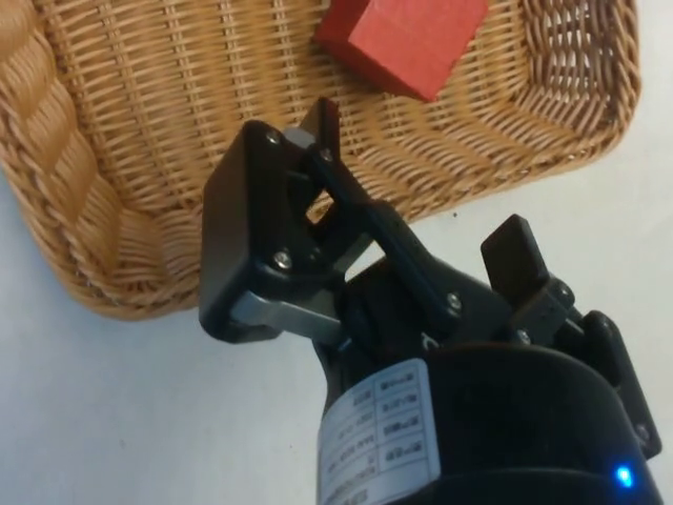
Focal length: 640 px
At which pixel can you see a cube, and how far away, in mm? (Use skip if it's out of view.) (x=402, y=39), 273 millimeters
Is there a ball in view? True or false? False
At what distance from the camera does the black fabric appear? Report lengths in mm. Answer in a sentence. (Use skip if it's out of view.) skip
